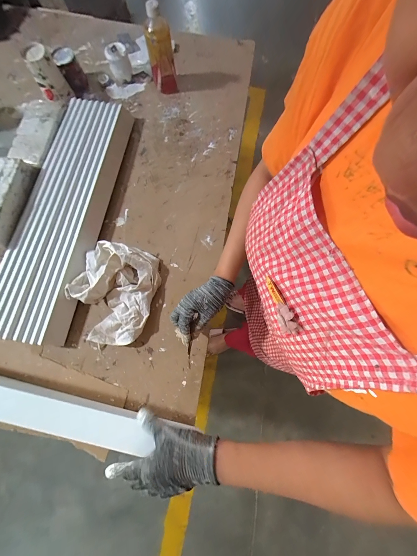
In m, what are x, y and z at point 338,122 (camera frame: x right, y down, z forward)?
(0.107, -0.128, 0.186)

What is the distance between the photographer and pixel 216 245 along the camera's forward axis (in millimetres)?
580

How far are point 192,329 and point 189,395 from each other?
0.518 ft

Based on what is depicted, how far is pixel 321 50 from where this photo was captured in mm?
207

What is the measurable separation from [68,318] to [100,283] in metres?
0.118

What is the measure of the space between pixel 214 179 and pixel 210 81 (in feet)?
1.206

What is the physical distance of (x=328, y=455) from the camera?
30.8 centimetres

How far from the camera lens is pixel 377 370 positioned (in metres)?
0.179

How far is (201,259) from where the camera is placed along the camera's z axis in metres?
0.569

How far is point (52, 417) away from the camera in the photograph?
0.387 m

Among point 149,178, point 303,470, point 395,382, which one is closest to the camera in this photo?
point 395,382

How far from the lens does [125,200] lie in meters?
0.618

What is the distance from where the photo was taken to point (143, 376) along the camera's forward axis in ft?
1.666

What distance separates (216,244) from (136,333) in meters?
0.289

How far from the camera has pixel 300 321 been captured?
23.1cm

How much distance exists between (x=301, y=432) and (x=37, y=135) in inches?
61.94

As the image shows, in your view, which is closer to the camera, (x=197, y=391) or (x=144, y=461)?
(x=144, y=461)

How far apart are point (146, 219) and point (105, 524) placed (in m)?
1.474

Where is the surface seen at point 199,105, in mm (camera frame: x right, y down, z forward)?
(-27, -525, 689)

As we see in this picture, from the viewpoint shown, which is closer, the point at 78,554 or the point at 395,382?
the point at 395,382

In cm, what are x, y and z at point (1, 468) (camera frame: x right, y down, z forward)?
(-113.5, 104.9, 124.1)

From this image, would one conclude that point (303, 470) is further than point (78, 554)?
No

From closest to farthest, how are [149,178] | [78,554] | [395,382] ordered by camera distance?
1. [395,382]
2. [149,178]
3. [78,554]
